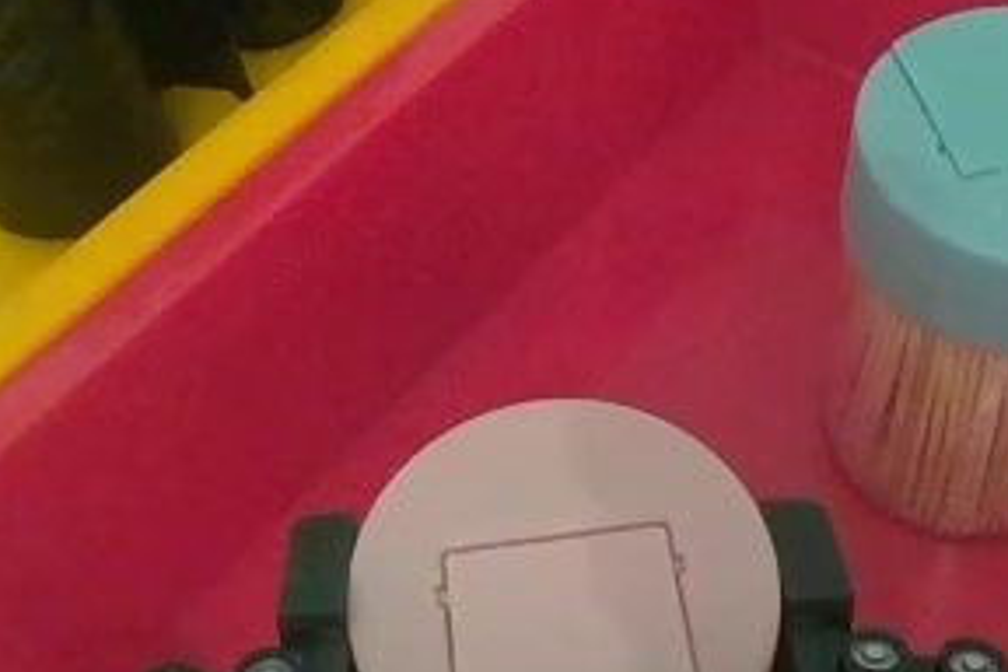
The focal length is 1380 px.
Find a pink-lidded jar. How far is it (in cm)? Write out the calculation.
Pixel: (561, 624)
Endpoints: (348, 605), (778, 605)
Apparent span = 778 - 348 = 430 px
Actual span ≈ 4.7 cm
Depth = focal length * actual span / apparent span = 1380 * 4.7 / 430 = 15.1 cm
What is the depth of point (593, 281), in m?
0.276
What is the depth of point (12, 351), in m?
0.200
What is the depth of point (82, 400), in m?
0.198
